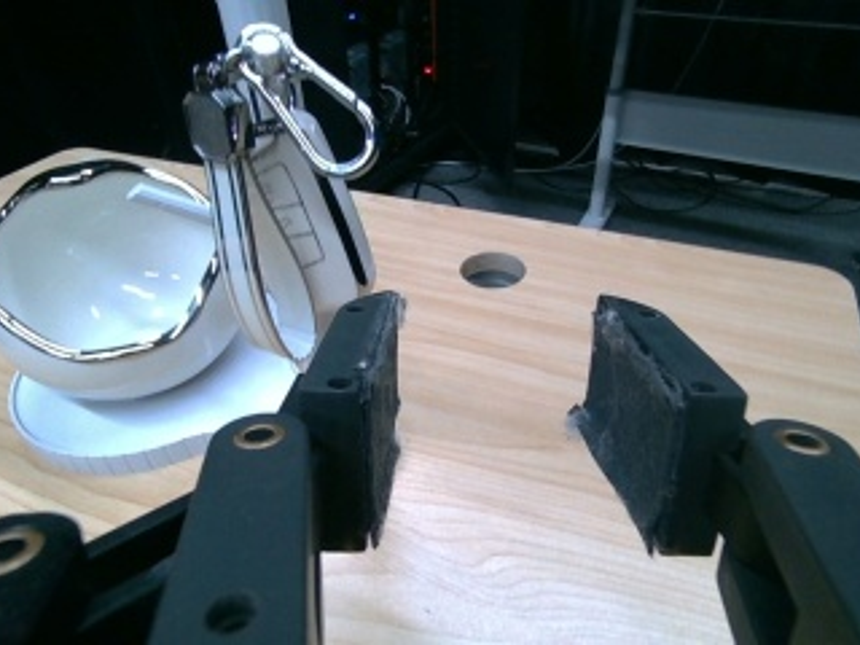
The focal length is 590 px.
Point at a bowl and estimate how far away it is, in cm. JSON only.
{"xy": [106, 315], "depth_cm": 35.6}
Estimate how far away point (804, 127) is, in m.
1.38
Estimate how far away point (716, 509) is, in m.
0.08
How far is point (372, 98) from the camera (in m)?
1.79
